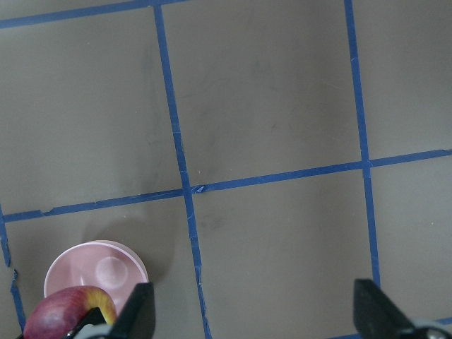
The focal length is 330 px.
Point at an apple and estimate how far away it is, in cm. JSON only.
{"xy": [58, 312], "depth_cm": 28.4}
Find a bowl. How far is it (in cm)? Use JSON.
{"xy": [107, 265], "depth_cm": 43.2}
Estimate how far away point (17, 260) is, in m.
0.427
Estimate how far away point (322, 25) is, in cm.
40.8
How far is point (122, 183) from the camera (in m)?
0.421
